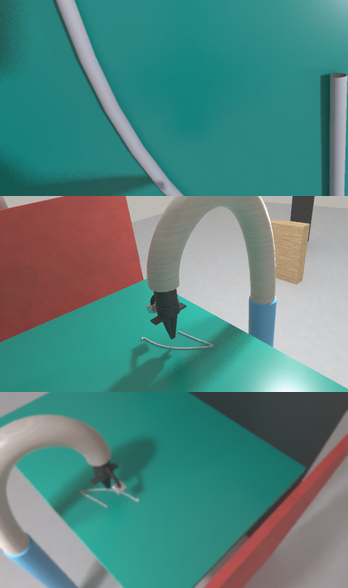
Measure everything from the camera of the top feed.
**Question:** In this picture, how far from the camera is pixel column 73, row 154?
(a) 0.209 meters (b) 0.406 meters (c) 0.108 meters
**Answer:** c

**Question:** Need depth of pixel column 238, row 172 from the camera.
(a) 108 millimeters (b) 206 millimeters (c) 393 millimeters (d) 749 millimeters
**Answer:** a

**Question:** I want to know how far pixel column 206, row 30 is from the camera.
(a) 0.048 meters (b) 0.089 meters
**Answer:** b

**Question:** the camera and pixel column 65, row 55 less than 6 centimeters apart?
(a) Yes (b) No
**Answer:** b

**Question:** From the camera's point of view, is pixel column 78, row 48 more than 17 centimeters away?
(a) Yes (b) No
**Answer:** b

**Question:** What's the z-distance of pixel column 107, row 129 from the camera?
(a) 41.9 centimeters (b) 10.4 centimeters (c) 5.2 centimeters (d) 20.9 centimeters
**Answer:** b

